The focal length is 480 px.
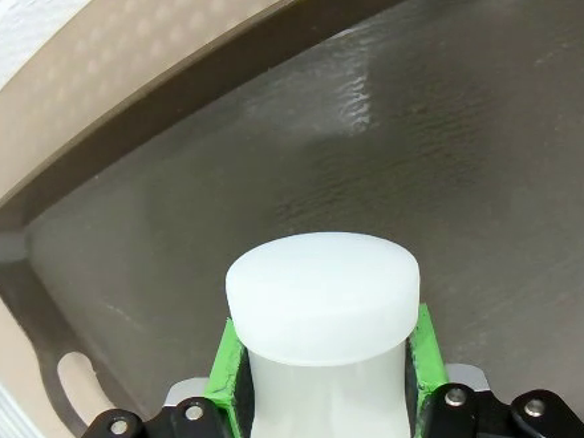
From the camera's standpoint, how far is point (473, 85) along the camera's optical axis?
18.0cm

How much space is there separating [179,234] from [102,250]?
0.175ft

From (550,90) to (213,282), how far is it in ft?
0.602

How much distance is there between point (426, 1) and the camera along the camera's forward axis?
0.171 meters

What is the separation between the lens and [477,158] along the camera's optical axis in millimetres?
190

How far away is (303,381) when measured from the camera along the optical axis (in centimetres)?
11.5

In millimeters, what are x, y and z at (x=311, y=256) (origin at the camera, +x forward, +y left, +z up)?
(129, -5, -10)

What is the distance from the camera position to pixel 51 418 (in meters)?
0.349

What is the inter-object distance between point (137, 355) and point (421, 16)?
245 mm

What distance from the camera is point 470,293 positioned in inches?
8.41

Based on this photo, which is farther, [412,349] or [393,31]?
[393,31]

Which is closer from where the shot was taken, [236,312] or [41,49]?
[236,312]

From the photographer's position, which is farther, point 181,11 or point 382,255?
point 181,11

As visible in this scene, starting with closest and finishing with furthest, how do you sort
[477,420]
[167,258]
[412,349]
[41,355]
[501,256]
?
[477,420] < [412,349] < [501,256] < [167,258] < [41,355]

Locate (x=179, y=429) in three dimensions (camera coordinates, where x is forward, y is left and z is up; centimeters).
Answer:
(10.0, 2.6, -4.7)

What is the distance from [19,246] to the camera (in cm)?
26.6

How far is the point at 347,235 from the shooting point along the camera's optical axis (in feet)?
0.462

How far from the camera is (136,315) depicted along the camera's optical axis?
0.880 ft

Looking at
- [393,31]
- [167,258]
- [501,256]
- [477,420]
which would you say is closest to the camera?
[477,420]

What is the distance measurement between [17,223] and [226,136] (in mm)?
144

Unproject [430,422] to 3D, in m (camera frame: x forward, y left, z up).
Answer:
(0.094, -0.029, -0.044)

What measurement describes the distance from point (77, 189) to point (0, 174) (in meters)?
0.067

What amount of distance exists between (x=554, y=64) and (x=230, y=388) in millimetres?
169
